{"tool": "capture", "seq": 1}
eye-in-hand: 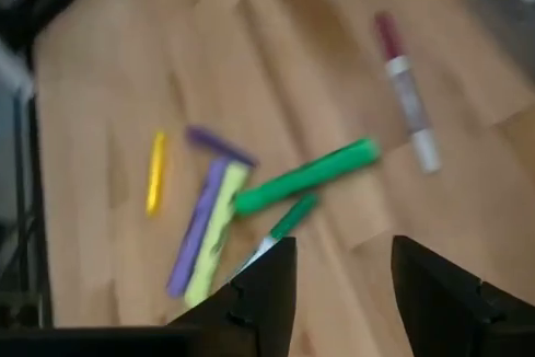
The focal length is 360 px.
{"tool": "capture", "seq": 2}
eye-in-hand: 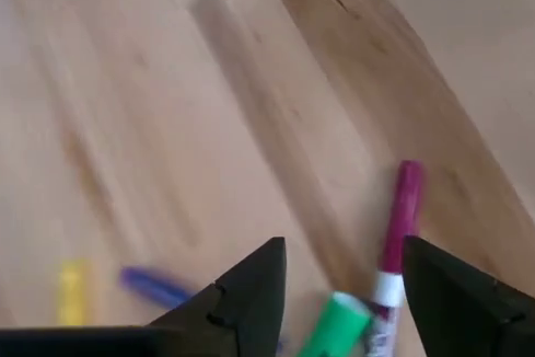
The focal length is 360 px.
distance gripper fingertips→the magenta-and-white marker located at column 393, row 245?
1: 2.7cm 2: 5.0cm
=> 2
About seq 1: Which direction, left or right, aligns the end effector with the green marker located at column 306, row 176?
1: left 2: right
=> 1
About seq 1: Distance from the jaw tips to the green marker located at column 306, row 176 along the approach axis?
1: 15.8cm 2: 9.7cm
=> 1
